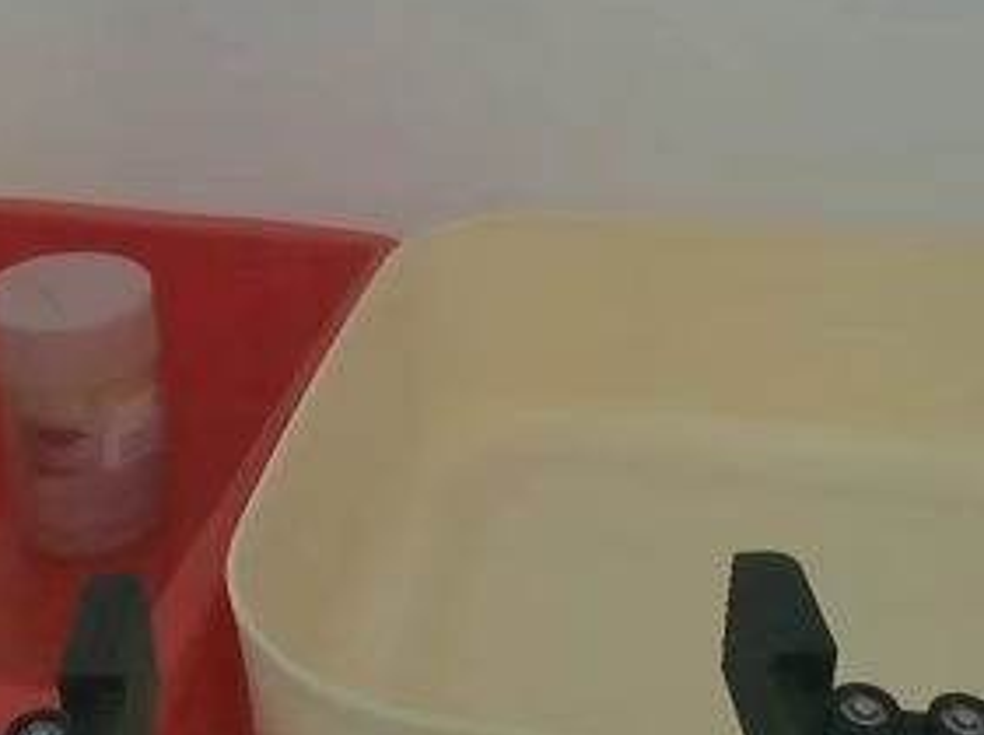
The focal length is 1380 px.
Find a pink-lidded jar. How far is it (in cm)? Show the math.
Pixel: (68, 320)
Endpoints: (4, 414), (157, 394)
Apparent size = √((157 − 4)² + (414 − 394)²) = 154 px
Physical size ≈ 4.2 cm
Depth = focal length × physical size ÷ apparent size = 1380 × 4.2 ÷ 154 = 37.6 cm
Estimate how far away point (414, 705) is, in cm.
35.8
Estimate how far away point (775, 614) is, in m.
0.16
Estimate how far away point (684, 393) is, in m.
0.46
